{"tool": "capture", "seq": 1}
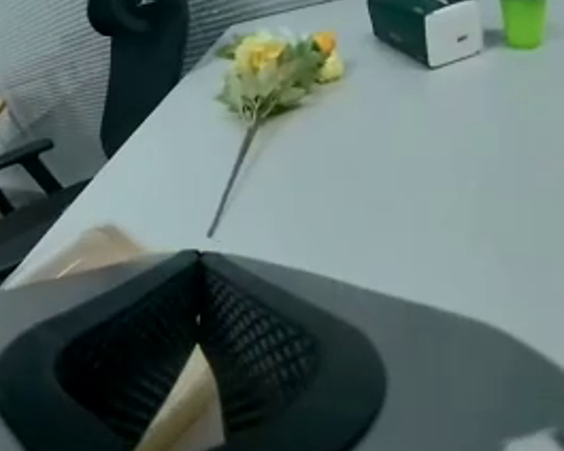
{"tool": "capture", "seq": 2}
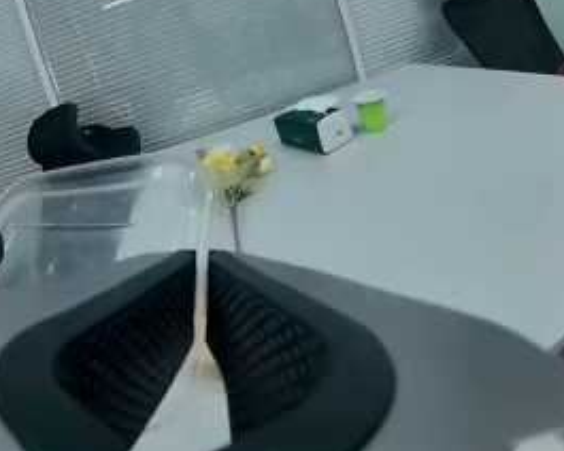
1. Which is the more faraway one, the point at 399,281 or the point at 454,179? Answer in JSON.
{"result": "point at 454,179"}
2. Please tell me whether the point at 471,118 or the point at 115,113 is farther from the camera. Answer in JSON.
{"result": "point at 115,113"}
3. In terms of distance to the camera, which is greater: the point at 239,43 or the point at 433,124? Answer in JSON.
{"result": "point at 239,43"}
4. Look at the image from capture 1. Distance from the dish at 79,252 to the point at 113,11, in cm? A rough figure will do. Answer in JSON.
{"result_cm": 54}
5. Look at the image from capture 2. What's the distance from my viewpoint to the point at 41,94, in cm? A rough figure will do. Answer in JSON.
{"result_cm": 84}
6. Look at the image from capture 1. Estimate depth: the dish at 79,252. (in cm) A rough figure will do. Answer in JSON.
{"result_cm": 24}
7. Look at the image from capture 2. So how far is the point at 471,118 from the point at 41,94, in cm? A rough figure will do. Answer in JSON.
{"result_cm": 125}
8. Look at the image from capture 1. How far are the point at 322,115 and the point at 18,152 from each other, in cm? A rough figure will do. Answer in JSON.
{"result_cm": 97}
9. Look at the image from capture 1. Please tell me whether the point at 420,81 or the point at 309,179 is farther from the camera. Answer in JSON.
{"result": "point at 420,81"}
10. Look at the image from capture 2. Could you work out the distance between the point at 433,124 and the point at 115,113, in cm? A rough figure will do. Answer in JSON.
{"result_cm": 93}
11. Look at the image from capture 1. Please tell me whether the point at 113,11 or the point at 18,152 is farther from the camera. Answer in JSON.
{"result": "point at 18,152"}
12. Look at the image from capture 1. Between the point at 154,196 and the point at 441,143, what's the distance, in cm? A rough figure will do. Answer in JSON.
{"result_cm": 29}
